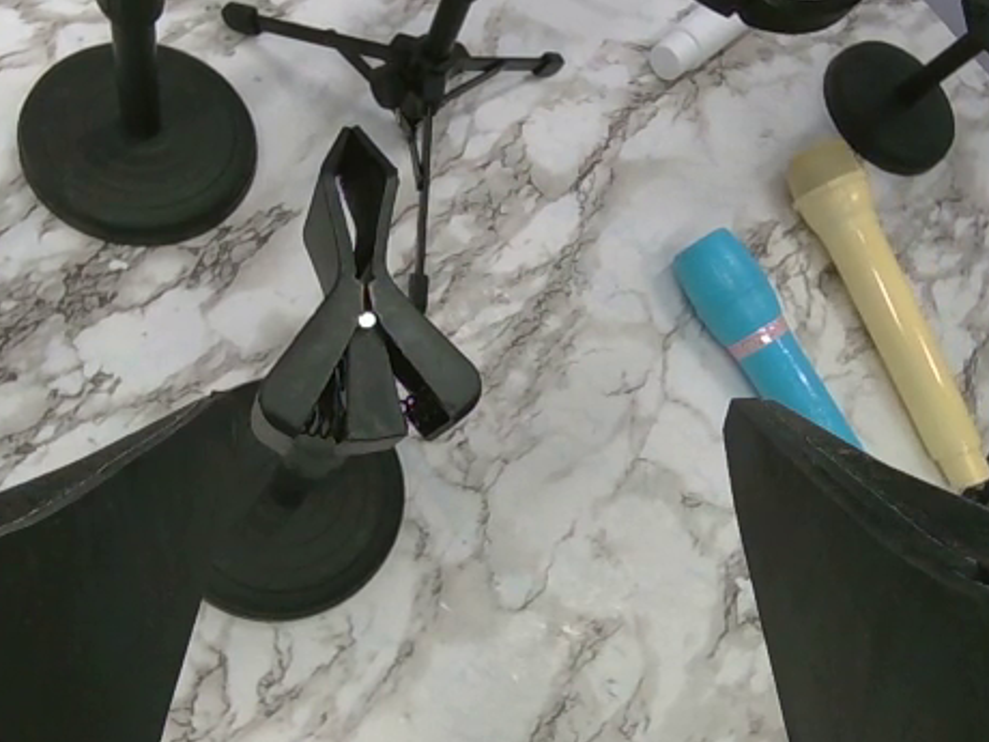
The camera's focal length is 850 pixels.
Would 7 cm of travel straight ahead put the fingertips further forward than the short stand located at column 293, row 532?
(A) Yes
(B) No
B

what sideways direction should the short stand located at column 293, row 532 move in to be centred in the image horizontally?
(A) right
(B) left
A

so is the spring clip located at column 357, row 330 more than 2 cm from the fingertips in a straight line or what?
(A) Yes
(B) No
A

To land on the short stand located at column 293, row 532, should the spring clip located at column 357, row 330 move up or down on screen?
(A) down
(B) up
A

